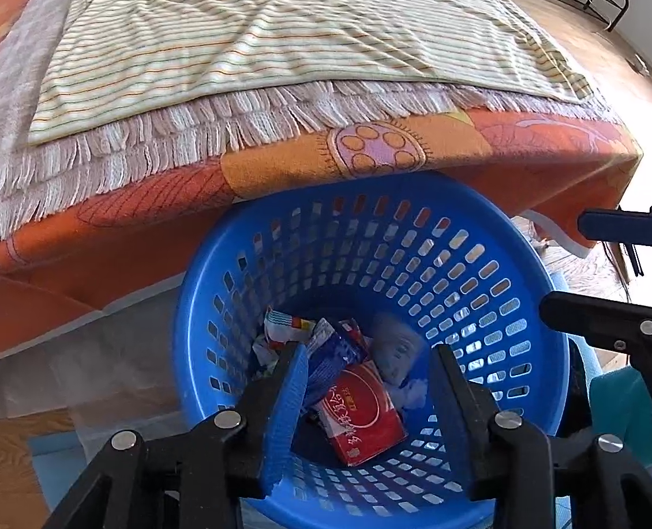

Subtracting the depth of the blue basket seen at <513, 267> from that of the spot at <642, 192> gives 49.6 centimetres.
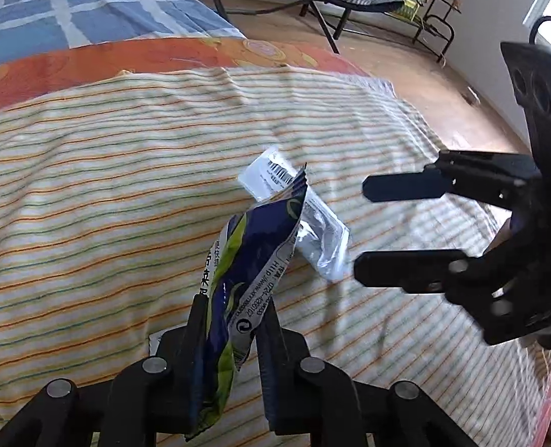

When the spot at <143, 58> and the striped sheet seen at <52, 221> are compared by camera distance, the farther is the spot at <143, 58>.
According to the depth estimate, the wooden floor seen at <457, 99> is 172.4 centimetres from the camera.
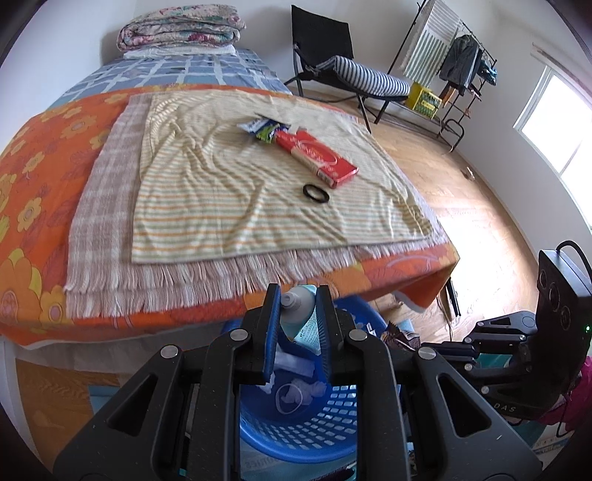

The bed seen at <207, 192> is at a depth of 27.0 centimetres.
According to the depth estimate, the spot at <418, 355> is 6.3 centimetres from the camera.
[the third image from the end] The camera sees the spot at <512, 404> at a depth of 22.1 centimetres.
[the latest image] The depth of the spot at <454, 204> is 128.8 centimetres.
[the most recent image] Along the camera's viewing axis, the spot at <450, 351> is 13.7 centimetres out.
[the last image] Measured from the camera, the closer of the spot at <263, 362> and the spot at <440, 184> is the spot at <263, 362>.
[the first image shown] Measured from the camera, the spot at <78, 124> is 15.0 centimetres away.
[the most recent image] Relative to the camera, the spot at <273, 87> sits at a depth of 69.5 centimetres.
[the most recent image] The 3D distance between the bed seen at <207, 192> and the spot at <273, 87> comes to 63.6 centimetres.
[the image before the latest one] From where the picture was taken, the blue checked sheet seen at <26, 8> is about 32.3 centimetres away.
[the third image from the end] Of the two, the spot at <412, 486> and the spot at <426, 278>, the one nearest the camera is the spot at <412, 486>.
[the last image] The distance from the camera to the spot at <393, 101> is 108.7 centimetres.
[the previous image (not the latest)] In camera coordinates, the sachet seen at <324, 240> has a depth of 17.9 centimetres.
